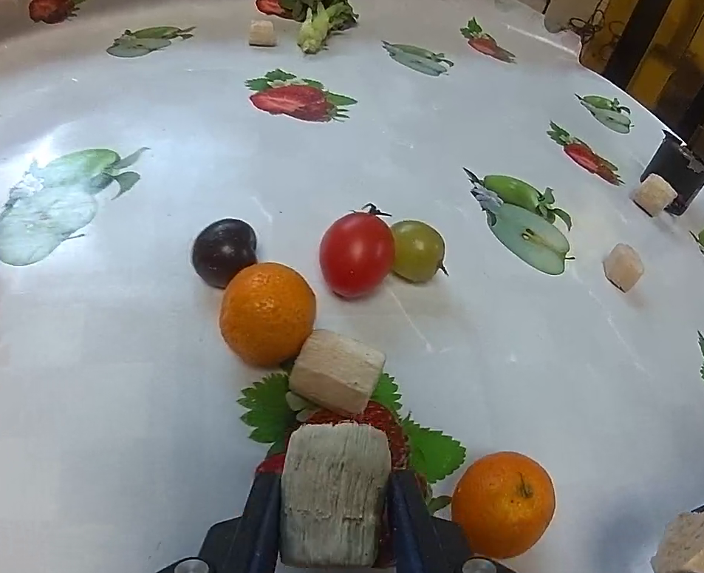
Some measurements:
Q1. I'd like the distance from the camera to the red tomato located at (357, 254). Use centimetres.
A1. Somewhere near 17.4 cm.

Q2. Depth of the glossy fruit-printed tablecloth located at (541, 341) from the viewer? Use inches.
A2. Around 7.9 in.

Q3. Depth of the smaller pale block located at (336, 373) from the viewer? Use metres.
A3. The depth is 0.140 m.

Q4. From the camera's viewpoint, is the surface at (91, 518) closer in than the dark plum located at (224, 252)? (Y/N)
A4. Y

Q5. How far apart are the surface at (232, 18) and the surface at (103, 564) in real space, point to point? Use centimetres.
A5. That's roughly 50.1 cm.

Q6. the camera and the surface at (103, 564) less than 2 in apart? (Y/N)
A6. N

